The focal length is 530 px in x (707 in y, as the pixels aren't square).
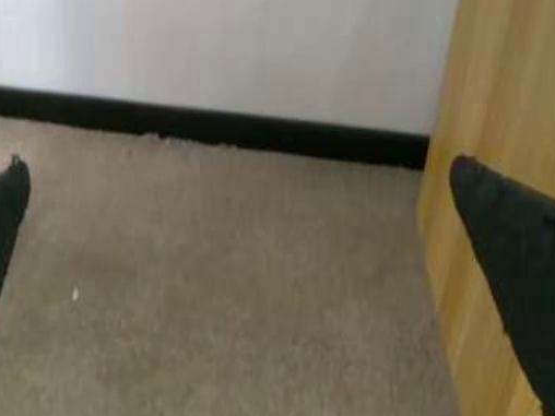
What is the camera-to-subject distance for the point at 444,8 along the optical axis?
841mm

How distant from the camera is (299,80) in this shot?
0.900 meters

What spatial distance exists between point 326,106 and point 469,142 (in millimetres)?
325

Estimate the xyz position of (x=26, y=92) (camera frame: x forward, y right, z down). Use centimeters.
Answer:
(92.9, -46.7, -16.2)

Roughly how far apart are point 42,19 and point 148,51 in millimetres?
198

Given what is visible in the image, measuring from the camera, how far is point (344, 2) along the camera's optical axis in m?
0.847

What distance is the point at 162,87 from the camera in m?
0.922

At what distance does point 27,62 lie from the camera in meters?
0.921

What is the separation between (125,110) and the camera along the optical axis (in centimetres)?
93.1

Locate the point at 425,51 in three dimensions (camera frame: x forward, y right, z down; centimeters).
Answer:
(87.0, 23.0, -18.6)

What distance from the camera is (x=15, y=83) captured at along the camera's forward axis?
3.080 ft

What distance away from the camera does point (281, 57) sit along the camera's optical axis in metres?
0.888

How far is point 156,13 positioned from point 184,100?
0.125 m

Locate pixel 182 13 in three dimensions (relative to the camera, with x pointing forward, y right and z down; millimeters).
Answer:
(869, -159, -245)

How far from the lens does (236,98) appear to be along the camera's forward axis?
921 millimetres

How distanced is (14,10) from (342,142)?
0.605 meters
